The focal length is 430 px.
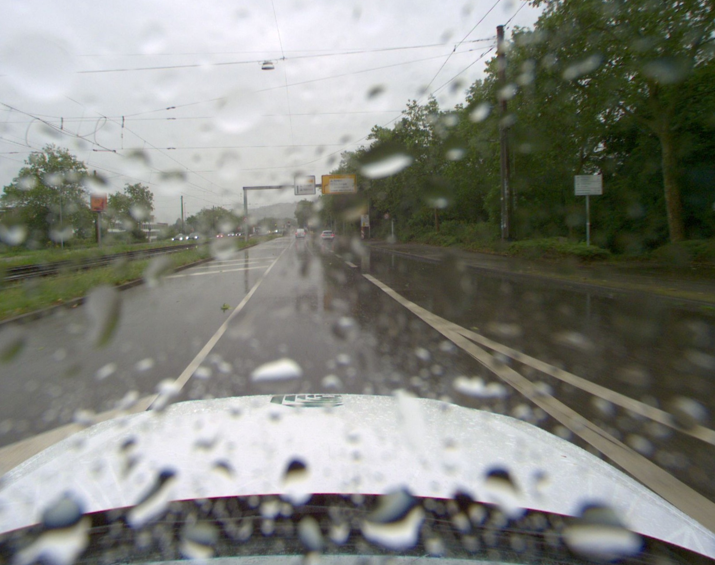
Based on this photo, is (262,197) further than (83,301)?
Yes

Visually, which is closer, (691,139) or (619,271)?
(619,271)

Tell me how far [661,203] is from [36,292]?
85.0 ft

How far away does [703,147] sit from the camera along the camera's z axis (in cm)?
2544

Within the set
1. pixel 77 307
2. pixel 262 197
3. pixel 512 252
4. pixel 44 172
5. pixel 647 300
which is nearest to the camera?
pixel 77 307

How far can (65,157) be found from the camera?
51.0 m

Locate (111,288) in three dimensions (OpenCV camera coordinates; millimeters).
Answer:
(-6236, 175, 10302)

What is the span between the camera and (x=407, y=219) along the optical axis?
4370 cm

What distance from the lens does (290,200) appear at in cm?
4484

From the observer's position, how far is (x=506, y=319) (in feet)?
25.6

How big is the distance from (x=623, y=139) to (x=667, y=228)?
596 inches

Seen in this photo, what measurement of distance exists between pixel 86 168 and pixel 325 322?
1559 inches

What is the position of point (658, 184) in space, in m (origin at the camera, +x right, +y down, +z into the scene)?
(15.45, -5.21, 24.60)

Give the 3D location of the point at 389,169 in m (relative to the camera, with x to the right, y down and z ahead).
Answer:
(2.82, -10.81, 41.72)

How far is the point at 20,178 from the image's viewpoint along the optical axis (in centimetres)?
4725

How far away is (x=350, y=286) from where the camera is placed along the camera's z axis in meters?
46.8

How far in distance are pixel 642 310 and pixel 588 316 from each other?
53.5 inches

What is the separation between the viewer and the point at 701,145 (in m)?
22.6

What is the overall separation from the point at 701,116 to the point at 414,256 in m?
17.7

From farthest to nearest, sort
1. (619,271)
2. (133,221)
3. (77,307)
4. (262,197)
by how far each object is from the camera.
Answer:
(133,221) > (262,197) > (619,271) > (77,307)

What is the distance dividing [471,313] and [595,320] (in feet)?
6.19

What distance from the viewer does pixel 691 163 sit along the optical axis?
23803 mm

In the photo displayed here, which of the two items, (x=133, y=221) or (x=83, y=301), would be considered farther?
(x=133, y=221)
